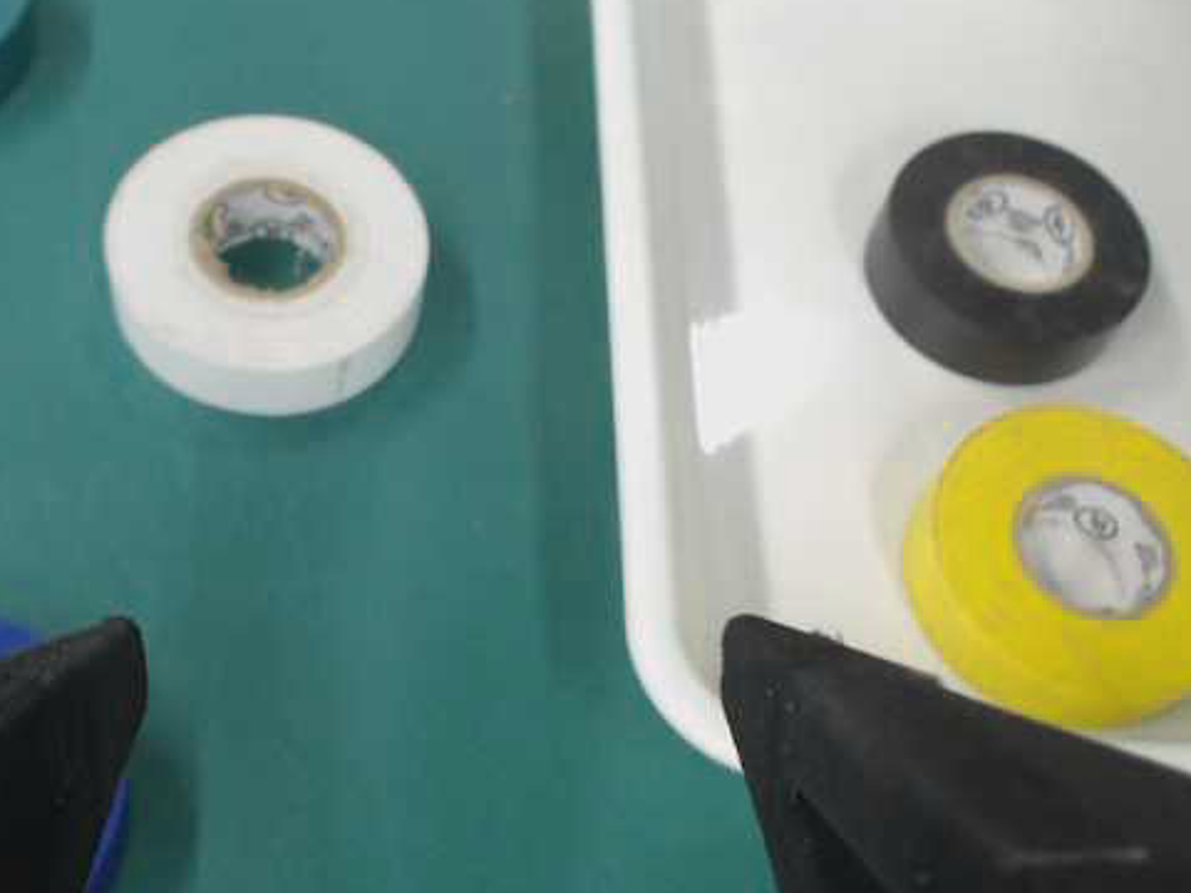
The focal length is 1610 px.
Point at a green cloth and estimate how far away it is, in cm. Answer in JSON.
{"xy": [435, 884], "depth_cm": 32.7}
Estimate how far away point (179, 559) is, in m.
0.356
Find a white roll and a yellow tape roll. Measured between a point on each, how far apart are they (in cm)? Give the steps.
White roll: pixel (236, 343), depth ≈ 36.4 cm
Yellow tape roll: pixel (1075, 561), depth ≈ 36.7 cm
Difference across the image ≈ 19.7 cm
Depth difference = 36.7 − 36.4 = 0.3 cm
Distance = √(difference across the image² + depth difference²) = √(19.7² + 0.3²) = 19.7 cm
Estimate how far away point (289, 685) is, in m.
0.344
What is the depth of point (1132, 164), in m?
0.439
